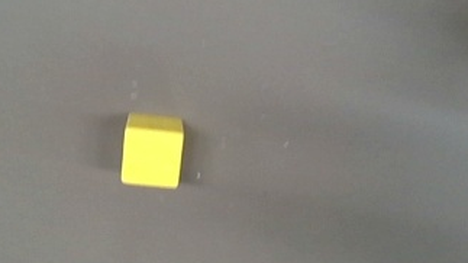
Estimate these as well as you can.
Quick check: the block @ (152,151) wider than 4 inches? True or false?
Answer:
false
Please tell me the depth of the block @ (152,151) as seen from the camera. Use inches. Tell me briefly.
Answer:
The camera sees the block @ (152,151) at a depth of 18.6 inches.
